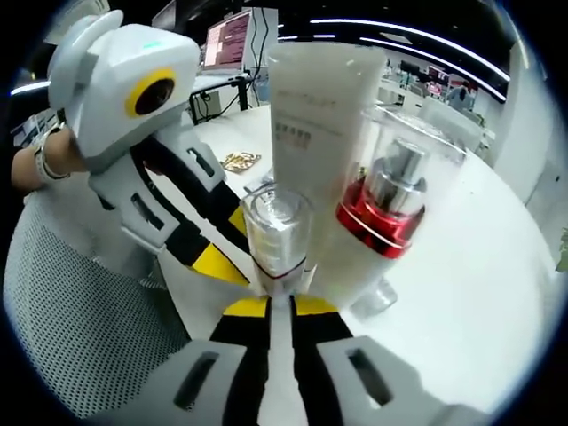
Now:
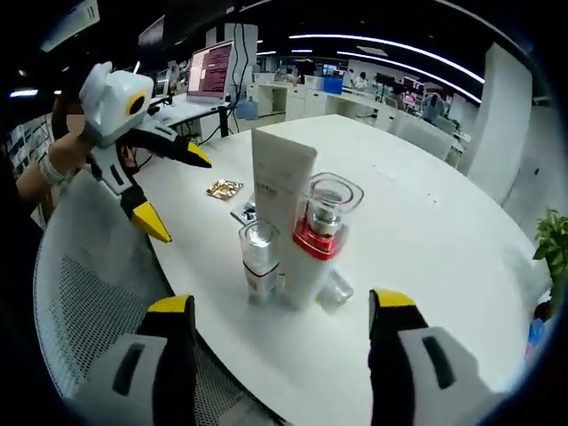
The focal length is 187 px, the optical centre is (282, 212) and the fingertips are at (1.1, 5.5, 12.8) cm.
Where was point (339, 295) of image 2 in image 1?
[379, 301]
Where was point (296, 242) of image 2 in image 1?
[342, 222]
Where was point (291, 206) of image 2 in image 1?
[337, 159]
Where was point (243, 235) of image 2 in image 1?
[250, 207]
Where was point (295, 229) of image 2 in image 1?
[343, 198]
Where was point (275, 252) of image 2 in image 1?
[302, 241]
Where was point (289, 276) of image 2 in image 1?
[320, 276]
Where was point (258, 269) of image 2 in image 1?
[273, 266]
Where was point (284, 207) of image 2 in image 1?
[324, 160]
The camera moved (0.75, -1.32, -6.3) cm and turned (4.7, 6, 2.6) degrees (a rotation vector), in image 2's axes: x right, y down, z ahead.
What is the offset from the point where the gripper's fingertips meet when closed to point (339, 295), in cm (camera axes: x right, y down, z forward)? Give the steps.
Match in image 1: (379, 301)
Lens distortion: too large to triangulate
Depth: about 20.4 cm
Right of the camera: about 7.0 cm
Down from the camera: about 10.1 cm
From the fingertips = (right, down, depth) - fingertips = (7.0, 10.1, 20.4) - (1.1, 5.5, 12.8) = (5.9, 4.6, 7.6) cm
If I closed now, would that point be between the fingertips? no
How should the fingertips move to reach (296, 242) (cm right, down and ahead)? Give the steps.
Match in image 1: (342, 222)
Lens distortion: small
With the camera's turn undone = (342, 222) rotated by (-4.7, -6, -2.6) degrees = (322, 235)
Shift in x = 322 - 296 = 26 px
Pixels from centre = 322 - 282 = 40 px
Depth = (focal length * move right - pixels from centre * move ahead) / shift = (187 * 0.75 - 40 * (-6.3)) / 26 = (140.25 - (-252)) / 26 = 392.25 / 26 = 15.1 cm
Right of the camera = (x - centre x) * depth / focal length = (296 - 282) * 15.1 / 187 = 1.1 cm
Down from the camera = (y - centre y) * depth / focal length = (242 - 212) * 15.1 / 187 = 2.4 cm
From the fingertips = (right, down, depth) - fingertips = (1.1, 2.4, 15.1) - (1.1, 5.5, 12.8) = (0.0, -3.1, 2.3) cm
If I closed now, would that point be between the fingertips? no
